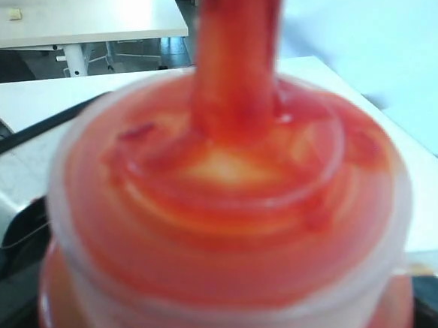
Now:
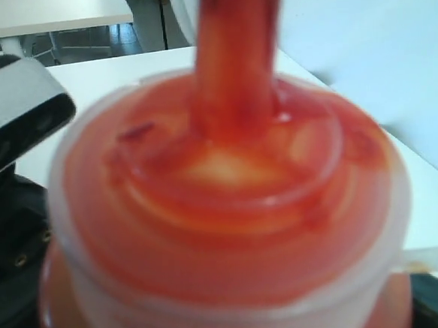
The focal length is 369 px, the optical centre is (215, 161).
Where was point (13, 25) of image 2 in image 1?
[76, 33]
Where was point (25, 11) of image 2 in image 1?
[87, 21]
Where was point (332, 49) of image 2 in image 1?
[386, 73]
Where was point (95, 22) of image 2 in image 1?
[150, 34]
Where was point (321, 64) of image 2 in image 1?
[374, 88]
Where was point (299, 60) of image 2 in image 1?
[350, 82]
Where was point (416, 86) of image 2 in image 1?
out of view
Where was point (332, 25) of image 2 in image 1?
[388, 50]
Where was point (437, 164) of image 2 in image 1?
out of view
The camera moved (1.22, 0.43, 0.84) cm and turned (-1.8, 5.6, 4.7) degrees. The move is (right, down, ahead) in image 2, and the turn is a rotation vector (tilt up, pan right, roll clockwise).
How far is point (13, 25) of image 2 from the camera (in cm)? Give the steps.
Same point in image 1: (76, 33)
Lens distortion: small
With the camera's turn undone = (76, 33) rotated by (1.8, -5.6, -4.7) degrees = (20, 28)
Shift in x = 20 - 13 = 7 px, too small to triangulate
Estimated depth ~ 104.9 cm
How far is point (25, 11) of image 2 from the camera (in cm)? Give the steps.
Same point in image 1: (87, 21)
Lens distortion: small
With the camera's turn undone = (87, 21) rotated by (1.8, -5.6, -4.7) degrees = (31, 15)
Shift in x = 31 - 25 = 6 px, too small to triangulate
Estimated depth ~ 115.1 cm
